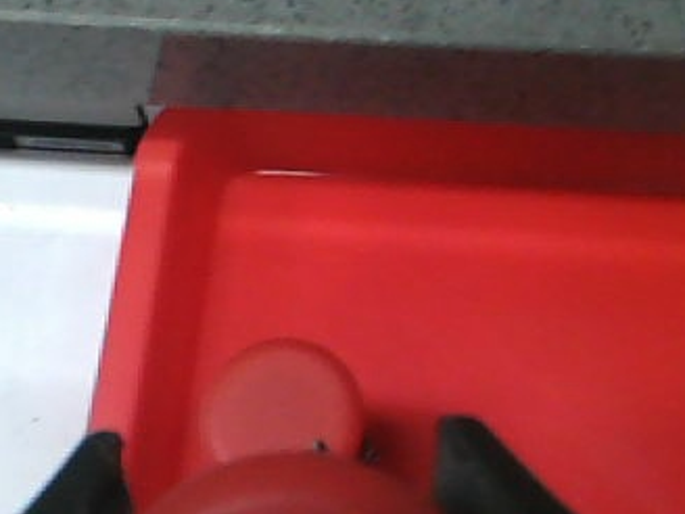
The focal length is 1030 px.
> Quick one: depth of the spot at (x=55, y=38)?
27.2 centimetres
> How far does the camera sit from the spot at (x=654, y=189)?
33.5 centimetres
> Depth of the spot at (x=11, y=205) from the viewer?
34.9 centimetres
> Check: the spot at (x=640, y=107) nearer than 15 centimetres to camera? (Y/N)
N
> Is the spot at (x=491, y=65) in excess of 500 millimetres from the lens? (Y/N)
N
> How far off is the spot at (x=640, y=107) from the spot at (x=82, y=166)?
18.6 centimetres
